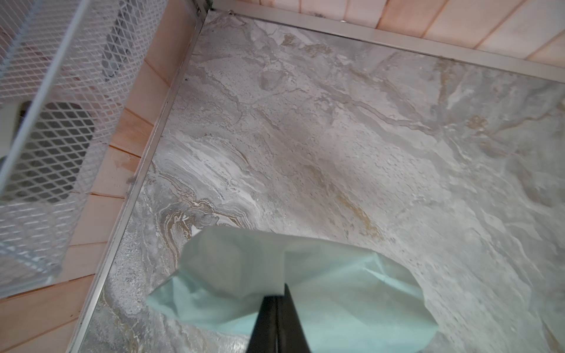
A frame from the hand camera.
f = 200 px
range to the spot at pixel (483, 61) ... 25 centimetres
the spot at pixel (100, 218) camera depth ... 27 centimetres
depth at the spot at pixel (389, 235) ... 24 centimetres
